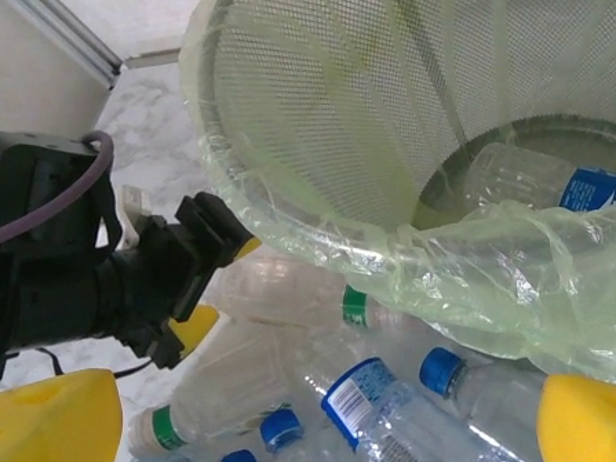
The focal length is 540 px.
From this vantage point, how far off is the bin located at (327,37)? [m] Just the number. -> 0.336
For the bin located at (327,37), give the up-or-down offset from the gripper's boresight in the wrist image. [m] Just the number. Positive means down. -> -0.018
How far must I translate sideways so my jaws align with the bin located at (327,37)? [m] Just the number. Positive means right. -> -0.003
